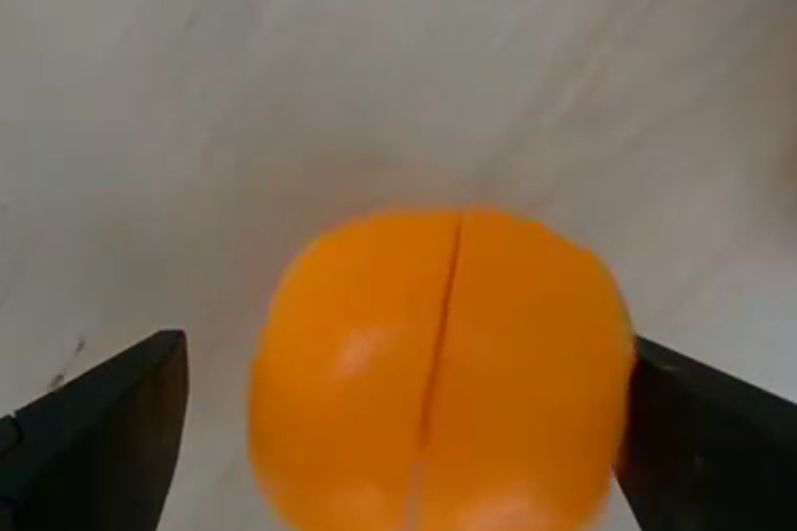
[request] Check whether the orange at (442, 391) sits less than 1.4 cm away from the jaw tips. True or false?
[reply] False.
